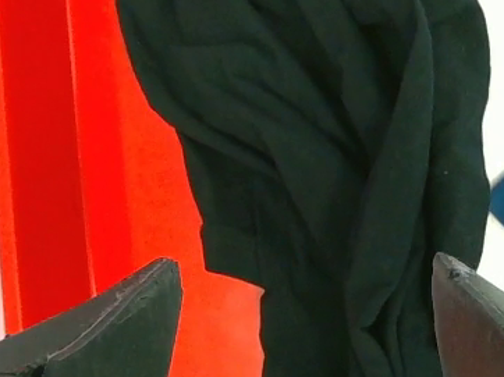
**what depth is the red tray located at (29,117) at
Roughly is fine. Tell me briefly.**
The red tray located at (29,117) is at a depth of 38 centimetres.

**Is the black cloth located at (306,117) still farther away than 25 centimetres along the line the tool tip is pointing?**
Nope

**Is the red tray located at (29,117) on the left or right of the gripper as seen in the photo? Tell me briefly.**
To grasp the red tray located at (29,117), the jaws have to slide left.

